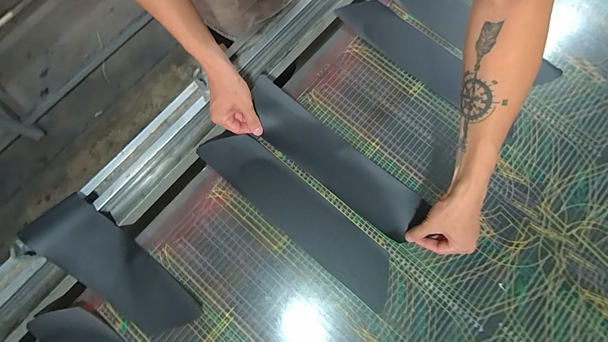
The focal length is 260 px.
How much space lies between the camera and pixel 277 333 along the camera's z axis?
43.7 cm

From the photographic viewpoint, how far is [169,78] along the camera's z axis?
1.37m

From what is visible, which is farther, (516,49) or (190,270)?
(190,270)

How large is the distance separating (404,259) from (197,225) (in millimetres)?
370

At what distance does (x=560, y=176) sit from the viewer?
1.582ft

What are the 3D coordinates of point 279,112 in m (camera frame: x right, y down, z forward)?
(-0.046, -0.111, 0.496)

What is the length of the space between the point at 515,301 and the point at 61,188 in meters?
1.79

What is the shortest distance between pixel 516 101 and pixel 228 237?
1.514 ft

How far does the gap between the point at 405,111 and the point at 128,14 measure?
66.62 inches

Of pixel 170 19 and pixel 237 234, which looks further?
pixel 237 234

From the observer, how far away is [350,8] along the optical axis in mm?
561

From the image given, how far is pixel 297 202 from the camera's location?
0.48 metres

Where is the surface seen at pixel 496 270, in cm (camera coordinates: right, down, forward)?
(32.7, 17.0, 45.1)

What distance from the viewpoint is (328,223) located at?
47.5 cm

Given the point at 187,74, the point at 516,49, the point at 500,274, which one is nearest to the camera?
the point at 516,49

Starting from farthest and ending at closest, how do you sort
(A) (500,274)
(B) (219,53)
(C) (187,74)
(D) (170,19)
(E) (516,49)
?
1. (C) (187,74)
2. (A) (500,274)
3. (B) (219,53)
4. (D) (170,19)
5. (E) (516,49)

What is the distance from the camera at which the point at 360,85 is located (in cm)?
52.8

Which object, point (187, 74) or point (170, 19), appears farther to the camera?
point (187, 74)

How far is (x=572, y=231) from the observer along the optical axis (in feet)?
1.51

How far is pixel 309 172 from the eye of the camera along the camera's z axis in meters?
0.49

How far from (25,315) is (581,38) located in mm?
1194

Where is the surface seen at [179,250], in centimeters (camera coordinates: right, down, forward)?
(-21.9, 14.1, 46.8)

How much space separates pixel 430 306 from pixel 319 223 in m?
0.23
